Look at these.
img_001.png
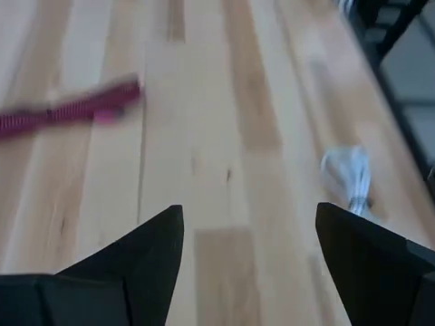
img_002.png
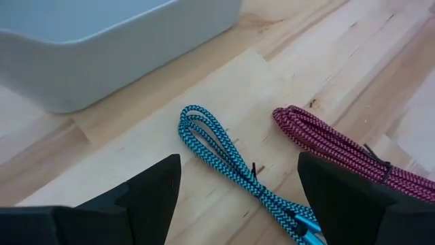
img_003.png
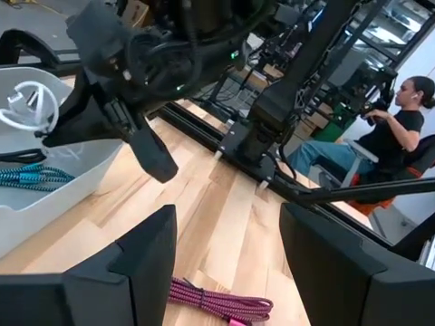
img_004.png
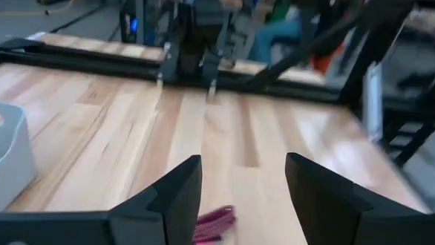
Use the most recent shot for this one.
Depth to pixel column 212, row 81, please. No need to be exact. Somewhere near 19 in.
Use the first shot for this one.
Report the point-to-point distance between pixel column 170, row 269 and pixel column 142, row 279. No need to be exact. About 1 in apart.
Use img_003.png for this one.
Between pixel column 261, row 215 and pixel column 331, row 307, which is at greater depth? It would be pixel column 261, row 215.
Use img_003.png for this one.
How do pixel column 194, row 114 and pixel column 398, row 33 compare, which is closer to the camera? The nearer one is pixel column 194, row 114.
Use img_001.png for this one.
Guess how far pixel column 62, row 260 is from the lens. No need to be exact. The camera is 8 in from pixel column 62, row 260.
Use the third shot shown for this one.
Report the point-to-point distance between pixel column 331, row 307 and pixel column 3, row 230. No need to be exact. Straight line: 9 in.
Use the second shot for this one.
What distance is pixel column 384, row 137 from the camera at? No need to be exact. Pixel column 384, row 137 sits about 7 in away.
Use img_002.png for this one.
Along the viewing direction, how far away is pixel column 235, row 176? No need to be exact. It's about 6 in away.
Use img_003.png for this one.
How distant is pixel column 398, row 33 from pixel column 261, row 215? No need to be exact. About 184 in.
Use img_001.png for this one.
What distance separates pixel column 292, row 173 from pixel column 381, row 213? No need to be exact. Roughly 3 in.
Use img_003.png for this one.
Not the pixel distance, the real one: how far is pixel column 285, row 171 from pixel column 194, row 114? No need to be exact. I get 9 in.
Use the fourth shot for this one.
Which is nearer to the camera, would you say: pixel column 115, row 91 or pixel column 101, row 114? Pixel column 101, row 114 is nearer.
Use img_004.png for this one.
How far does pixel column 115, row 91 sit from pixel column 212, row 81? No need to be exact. Approximately 7 in.
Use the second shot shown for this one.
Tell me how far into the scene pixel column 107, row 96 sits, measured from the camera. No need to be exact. About 6 in from the camera.
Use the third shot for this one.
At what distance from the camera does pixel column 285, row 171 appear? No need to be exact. 25 in.
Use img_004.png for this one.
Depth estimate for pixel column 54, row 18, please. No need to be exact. Roughly 120 in.
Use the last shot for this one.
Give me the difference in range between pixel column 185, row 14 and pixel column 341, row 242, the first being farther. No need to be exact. About 14 in further away.
